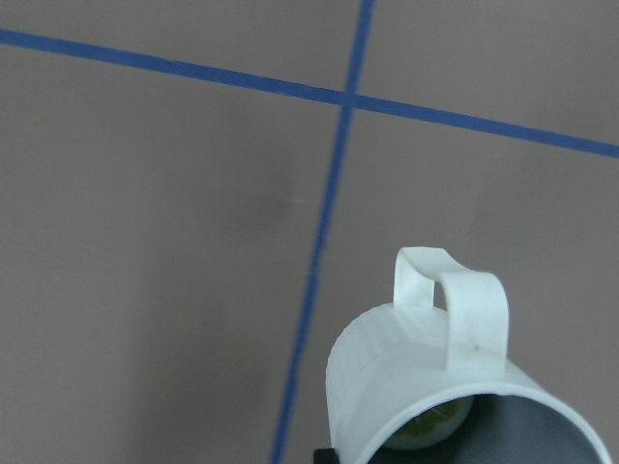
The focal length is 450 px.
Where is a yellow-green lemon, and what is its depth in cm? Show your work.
Pixel: (430, 429)
Edge pixels: (390, 448), (471, 407)
Size in the image = sqrt((471 - 390)**2 + (448 - 407)**2) = 91 px
Actual size ~ 4.0 cm
Depth = focal length * actual size / size in the image = 450 * 4.0 / 91 = 19.8 cm
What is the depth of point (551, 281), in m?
0.380
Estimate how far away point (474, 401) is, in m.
0.194
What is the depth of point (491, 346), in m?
0.134
